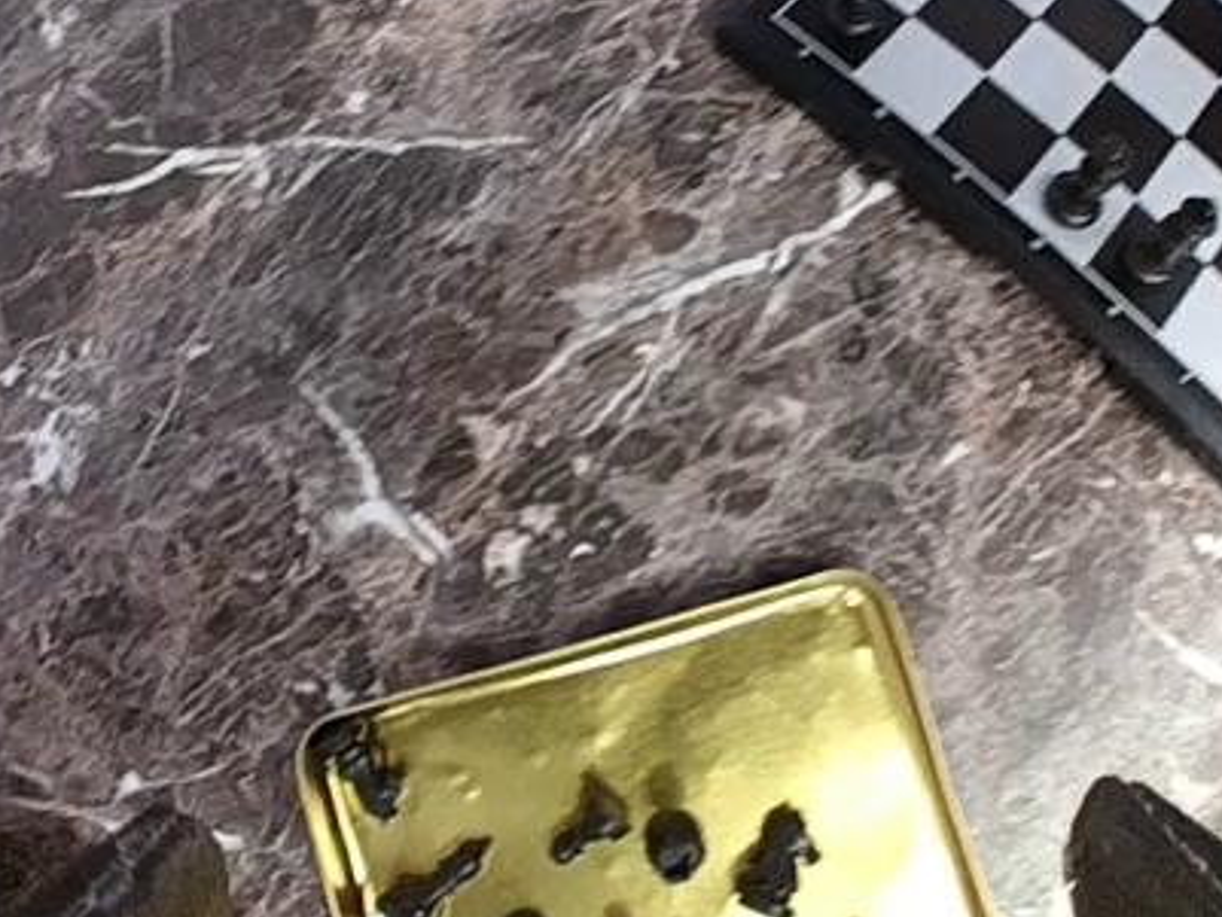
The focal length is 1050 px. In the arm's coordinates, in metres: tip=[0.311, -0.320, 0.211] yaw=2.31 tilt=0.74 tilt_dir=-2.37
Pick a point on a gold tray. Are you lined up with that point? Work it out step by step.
Gold tray: pixel (751, 705)
Going straight down, the gripper lands at: (669, 729)
Offset right in the picture ≈ 0.024 m
Offset up in the picture ≈ 0.007 m
Picture right, in the arm's axes = (cos(yaw), sin(yaw)) = (cos(2.31), sin(2.31)) = (-0.674, 0.739)
Picture up, in the arm's axes = (-sin(yaw), cos(yaw)) = (-0.739, -0.674)
Move = offset right × picture right + offset up × picture up = 0.024 × (-0.674, 0.739) + 0.007 × (-0.739, -0.674) = (-0.021, 0.013) m
Goal = tip + move = (0.311, -0.320) + (-0.021, 0.013) = (0.290, -0.307) m
Distance to move = √((-0.021)² + 0.013²) = 0.025 m
Lined up (within 0.02 m)? 0.025 ≥ 0.02, so no
